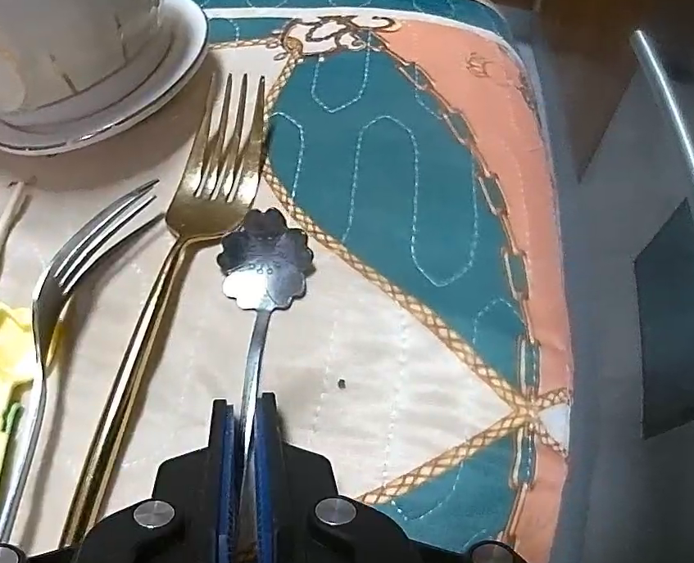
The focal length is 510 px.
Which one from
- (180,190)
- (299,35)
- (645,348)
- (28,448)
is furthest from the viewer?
(645,348)

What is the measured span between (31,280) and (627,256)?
1.851 ft

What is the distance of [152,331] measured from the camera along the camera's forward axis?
0.446 ft

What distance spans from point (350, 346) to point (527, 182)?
88mm

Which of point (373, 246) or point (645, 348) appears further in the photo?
point (645, 348)

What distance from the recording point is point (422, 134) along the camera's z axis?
0.17m

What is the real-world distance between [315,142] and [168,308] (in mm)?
75

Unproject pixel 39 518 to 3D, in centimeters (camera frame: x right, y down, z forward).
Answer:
(-8.1, 6.6, 10.8)

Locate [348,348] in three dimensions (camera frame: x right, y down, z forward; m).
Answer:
(0.001, 0.018, 0.134)

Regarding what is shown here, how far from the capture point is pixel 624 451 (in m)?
0.43

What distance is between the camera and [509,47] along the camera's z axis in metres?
0.21

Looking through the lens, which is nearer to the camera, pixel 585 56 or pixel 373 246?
pixel 373 246

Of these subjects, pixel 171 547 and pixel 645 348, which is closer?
pixel 171 547

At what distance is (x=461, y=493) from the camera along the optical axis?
0.12m

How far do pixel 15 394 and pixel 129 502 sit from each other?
0.05 m

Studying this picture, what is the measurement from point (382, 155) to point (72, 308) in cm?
11.2

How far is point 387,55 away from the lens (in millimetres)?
191

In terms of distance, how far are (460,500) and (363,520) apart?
0.156ft

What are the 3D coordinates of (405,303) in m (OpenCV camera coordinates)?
(0.017, 0.006, 0.140)

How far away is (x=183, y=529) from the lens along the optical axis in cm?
7.4

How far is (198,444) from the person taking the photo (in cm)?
12.1

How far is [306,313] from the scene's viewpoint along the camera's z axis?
0.14 m

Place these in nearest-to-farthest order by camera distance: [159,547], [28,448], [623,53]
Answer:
[159,547] → [28,448] → [623,53]
